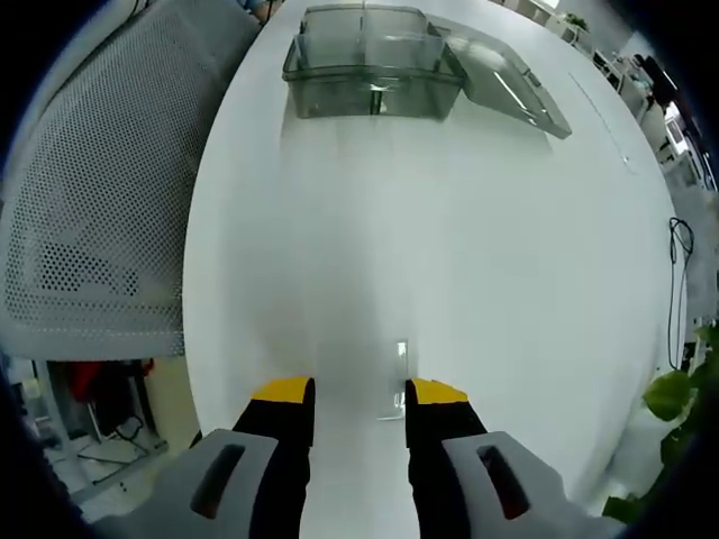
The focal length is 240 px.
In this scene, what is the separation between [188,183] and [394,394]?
0.206m

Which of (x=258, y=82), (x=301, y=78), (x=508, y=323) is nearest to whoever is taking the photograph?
(x=301, y=78)

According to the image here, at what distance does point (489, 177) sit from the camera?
0.453 feet

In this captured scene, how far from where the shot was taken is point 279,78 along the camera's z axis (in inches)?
5.91

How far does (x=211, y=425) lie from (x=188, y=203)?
0.158 m

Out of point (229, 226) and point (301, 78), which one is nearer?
point (301, 78)

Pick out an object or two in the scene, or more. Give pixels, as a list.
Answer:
- grey mesh chair (101, 181)
- box (370, 67)

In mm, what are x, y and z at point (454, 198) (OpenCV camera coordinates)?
(58, -47, 135)

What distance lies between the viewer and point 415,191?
0.135 meters

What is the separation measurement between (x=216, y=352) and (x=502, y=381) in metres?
0.178

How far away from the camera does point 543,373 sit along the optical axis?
119 mm

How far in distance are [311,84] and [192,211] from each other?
0.374 feet

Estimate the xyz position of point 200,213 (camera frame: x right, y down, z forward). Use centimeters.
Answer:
(-10.8, -4.1, 13.0)

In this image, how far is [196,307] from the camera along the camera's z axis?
122 mm

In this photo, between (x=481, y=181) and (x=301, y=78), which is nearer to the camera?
(x=301, y=78)

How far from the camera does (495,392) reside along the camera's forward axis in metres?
0.118

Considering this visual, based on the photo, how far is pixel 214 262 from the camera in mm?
126

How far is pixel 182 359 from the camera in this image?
4.69 inches
